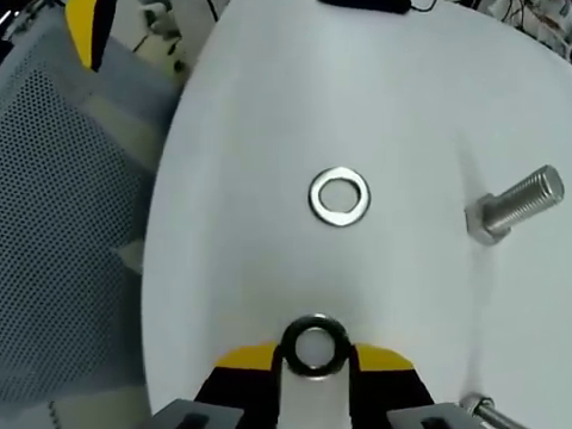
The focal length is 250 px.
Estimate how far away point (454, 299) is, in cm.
12.6
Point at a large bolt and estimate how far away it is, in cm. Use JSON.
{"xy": [491, 216], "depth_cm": 11.5}
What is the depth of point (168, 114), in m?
0.17
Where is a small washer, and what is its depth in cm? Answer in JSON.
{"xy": [335, 218], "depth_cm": 14.0}
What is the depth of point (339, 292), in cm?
13.2
